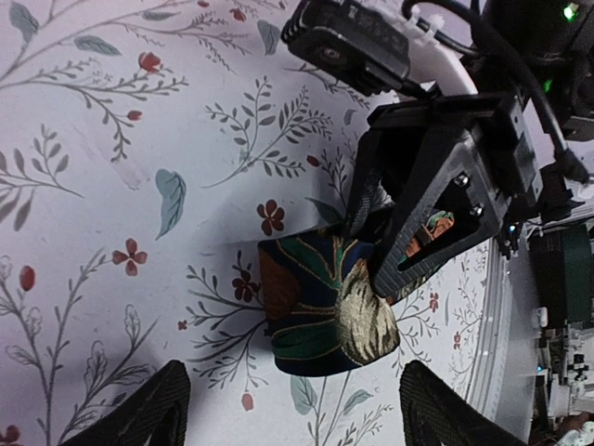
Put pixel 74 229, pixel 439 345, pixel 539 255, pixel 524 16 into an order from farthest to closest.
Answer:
pixel 539 255
pixel 439 345
pixel 524 16
pixel 74 229

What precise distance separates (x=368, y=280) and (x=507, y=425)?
48.7cm

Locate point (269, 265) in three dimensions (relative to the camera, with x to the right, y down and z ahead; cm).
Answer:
(-1.0, 1.9, 12.6)

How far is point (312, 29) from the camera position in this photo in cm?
10.8

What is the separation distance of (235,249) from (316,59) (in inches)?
3.64

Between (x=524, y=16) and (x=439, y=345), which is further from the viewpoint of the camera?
(x=439, y=345)

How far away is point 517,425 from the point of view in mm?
400

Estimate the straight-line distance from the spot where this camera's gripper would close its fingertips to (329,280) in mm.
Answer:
37

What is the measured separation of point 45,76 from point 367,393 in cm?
22.5

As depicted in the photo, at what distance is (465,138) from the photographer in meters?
0.119

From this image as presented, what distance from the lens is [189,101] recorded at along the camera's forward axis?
0.133m

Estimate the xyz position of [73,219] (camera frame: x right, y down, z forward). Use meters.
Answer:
(-0.076, 0.000, 0.092)

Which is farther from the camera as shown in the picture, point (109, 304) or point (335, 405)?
point (335, 405)

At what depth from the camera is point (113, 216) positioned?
10.2 centimetres

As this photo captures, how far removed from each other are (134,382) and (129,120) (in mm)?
100

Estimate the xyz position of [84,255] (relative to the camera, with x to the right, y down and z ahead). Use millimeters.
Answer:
(-72, 12, 92)

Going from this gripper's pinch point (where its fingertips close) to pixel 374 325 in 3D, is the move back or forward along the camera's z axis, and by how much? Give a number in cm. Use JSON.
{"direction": "forward", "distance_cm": 2.6}

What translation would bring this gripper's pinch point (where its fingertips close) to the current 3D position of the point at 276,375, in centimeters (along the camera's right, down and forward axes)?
(-0.8, 1.8, 3.6)

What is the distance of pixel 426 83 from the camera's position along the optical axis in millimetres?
146

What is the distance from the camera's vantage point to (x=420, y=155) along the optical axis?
5.20 inches

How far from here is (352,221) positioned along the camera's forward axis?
0.159m

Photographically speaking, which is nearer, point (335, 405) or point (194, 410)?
point (194, 410)

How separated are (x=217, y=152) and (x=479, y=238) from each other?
5.35 inches

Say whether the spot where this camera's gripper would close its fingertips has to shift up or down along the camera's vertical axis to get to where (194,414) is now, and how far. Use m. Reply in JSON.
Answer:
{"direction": "down", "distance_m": 0.023}

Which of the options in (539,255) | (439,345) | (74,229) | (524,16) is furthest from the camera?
(539,255)

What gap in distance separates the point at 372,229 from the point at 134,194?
117mm

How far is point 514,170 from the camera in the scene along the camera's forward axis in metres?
0.123
